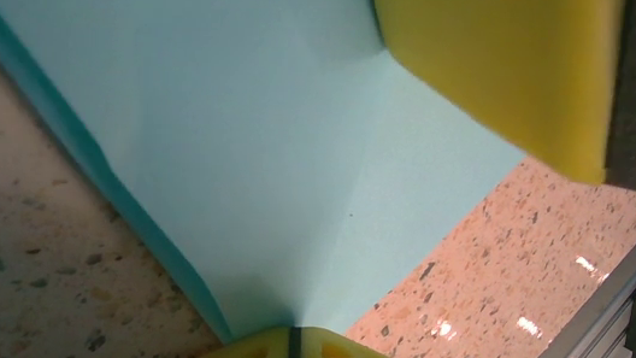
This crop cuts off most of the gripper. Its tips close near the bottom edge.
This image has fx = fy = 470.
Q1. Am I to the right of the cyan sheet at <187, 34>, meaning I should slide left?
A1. Yes.

